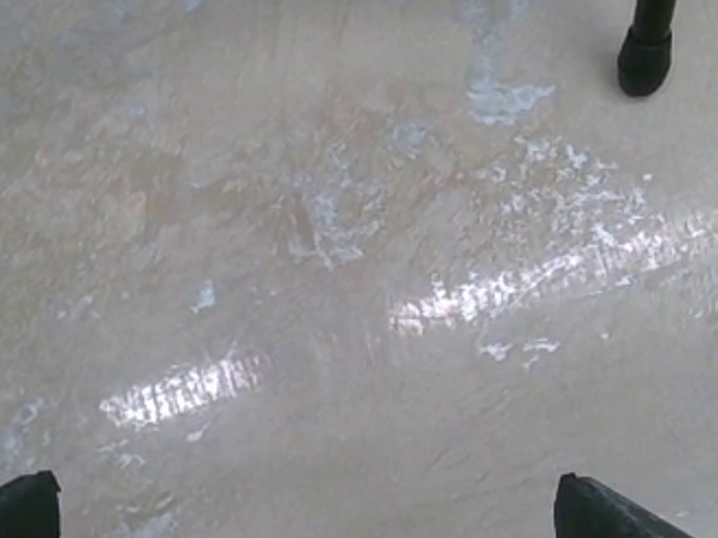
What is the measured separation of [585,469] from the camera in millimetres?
308

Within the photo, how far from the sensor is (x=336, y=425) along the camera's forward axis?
0.311 m

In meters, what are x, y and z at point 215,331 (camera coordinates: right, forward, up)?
(-0.053, 0.316, -0.023)

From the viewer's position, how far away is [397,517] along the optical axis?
0.305 meters

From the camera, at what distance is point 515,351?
0.315 meters

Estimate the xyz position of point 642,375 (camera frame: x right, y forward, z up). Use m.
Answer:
(0.105, 0.314, -0.039)

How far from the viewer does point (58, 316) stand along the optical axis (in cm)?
31.7

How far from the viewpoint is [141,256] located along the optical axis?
321 mm

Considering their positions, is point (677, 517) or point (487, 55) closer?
point (677, 517)

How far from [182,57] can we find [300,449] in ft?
0.510

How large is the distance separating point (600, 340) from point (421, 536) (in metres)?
0.098

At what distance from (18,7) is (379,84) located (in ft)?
0.468

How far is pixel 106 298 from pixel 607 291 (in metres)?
0.187

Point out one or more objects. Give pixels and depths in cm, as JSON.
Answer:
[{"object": "stand leg", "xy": [649, 51], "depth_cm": 31.0}]

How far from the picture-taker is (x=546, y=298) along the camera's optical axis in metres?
0.319

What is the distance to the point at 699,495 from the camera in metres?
0.307
